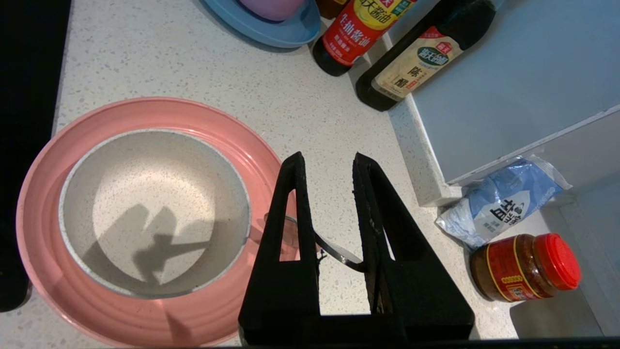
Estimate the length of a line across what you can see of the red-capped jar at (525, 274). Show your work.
Actual span ~ 8.6 cm
Endpoints: (521, 234), (528, 300)
Apparent span = sqrt((528 - 521)**2 + (300 - 234)**2) = 66 px
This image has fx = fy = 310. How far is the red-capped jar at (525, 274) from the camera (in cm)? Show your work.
Distance from the camera = focal length * actual span / apparent span = 310 * 8.6 / 66 = 40.4 cm
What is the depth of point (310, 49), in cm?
47.1
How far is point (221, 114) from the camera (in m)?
0.30
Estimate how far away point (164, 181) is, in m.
0.26
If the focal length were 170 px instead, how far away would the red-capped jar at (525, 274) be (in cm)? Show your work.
Distance from the camera = focal length * actual span / apparent span = 170 * 8.6 / 66 = 22.2 cm
